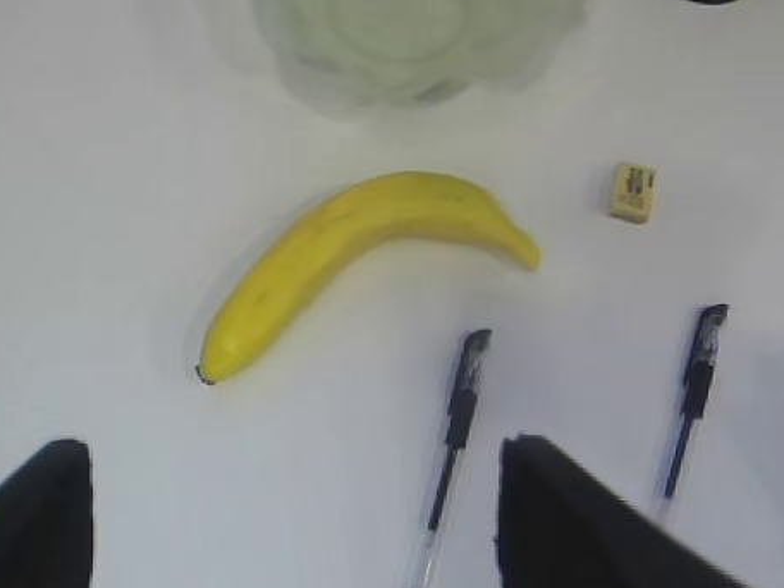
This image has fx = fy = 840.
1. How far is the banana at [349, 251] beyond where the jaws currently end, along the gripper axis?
0.334 m
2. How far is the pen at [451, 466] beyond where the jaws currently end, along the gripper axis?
0.271 m
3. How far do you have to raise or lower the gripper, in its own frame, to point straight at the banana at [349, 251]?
0.081 m down
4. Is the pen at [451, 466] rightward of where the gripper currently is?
yep
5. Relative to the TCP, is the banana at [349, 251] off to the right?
yep
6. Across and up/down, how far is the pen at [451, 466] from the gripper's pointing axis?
0.083 m right, 0.176 m down
